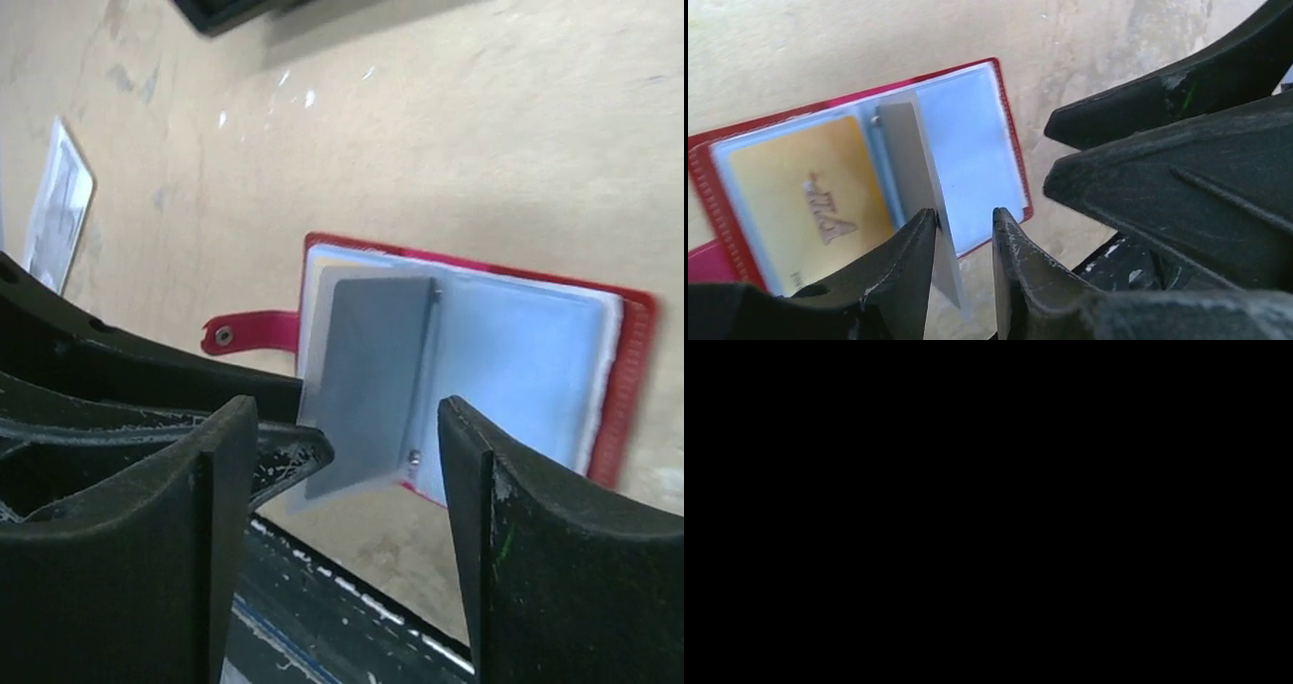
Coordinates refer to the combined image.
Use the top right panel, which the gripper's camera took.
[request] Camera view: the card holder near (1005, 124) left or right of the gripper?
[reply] Right.
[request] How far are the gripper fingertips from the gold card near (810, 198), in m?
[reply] 0.072 metres.
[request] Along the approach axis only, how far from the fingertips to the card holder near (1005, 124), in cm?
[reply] 8.5 centimetres.
